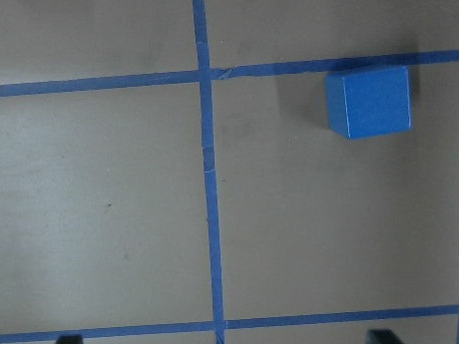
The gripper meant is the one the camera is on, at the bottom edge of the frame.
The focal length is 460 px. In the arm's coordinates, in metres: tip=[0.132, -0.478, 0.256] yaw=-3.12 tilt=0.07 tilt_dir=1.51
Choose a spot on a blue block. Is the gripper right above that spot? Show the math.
Blue block: pixel (368, 98)
Spot straight below the gripper: (203, 188)
Offset right in the image: about 0.123 m
Offset up in the image: about 0.078 m
Image right, in the arm's axes = (cos(yaw), sin(yaw)) = (cos(-3.12), sin(-3.12)) = (-1.000, -0.022)
Image up, in the arm's axes = (-sin(yaw), cos(yaw)) = (0.022, -1.000)
Move = offset right * image right + offset up * image up = 0.123 * (-1.000, -0.022) + 0.078 * (0.022, -1.000) = (-0.121, -0.081) m
New position = tip + move = (0.132, -0.478) + (-0.121, -0.081) = (0.011, -0.559) m
Length of the move = sqrt((-0.121)^2 + (-0.081)^2) = 0.146 m
Lined up (within 0.02 m)? 0.146 >= 0.02, so no
